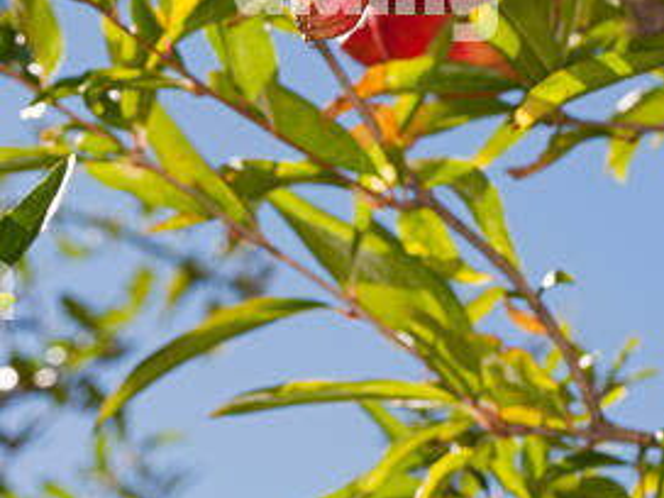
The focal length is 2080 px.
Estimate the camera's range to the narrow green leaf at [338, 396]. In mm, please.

604 mm

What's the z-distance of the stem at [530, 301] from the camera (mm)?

600 mm

